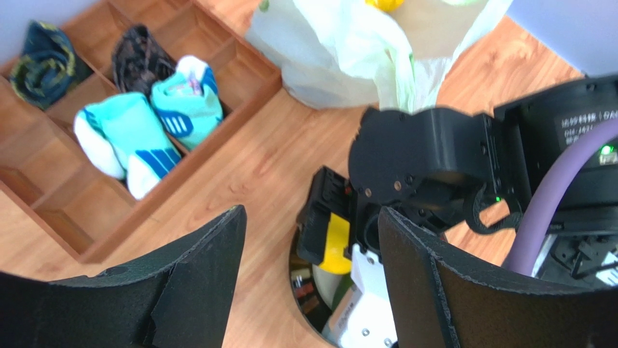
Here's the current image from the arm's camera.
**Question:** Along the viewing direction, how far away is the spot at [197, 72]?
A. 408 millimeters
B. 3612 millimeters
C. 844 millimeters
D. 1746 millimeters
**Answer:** A.

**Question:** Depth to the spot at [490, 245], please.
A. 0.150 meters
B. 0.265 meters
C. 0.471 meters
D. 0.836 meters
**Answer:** C.

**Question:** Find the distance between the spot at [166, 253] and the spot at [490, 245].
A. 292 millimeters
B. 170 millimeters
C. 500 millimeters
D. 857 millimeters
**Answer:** C.

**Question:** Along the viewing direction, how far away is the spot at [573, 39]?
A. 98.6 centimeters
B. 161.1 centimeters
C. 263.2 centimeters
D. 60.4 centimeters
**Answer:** D.

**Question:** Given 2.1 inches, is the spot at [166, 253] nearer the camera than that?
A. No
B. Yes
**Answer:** A.

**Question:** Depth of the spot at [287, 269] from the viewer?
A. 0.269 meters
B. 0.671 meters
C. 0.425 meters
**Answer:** C.

